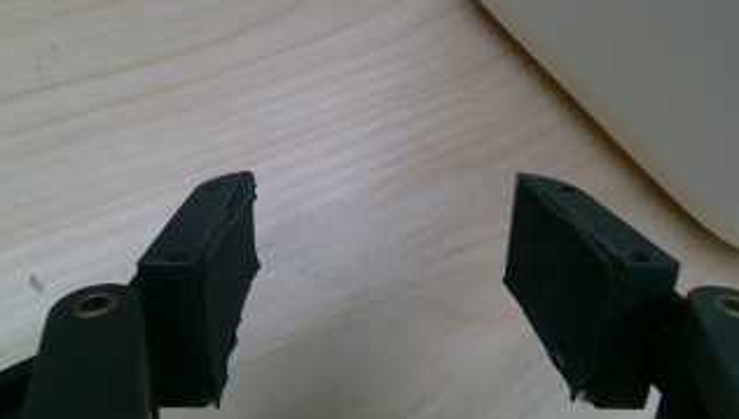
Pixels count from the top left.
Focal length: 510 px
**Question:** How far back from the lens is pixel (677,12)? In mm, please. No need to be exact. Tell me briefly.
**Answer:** Seen from the camera, pixel (677,12) lies at a depth of 128mm.

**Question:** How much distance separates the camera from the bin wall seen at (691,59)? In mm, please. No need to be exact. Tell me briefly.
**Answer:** The z-distance from the camera to the bin wall seen at (691,59) is 131mm.

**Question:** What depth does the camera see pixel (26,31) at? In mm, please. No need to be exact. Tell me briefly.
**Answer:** In this image, the depth of pixel (26,31) is roughly 168mm.

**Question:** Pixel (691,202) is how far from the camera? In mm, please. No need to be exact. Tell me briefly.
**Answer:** In this image, the depth of pixel (691,202) is roughly 151mm.

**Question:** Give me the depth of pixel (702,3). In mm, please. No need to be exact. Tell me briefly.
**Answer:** Relative to the camera, pixel (702,3) sits at a depth of 122mm.

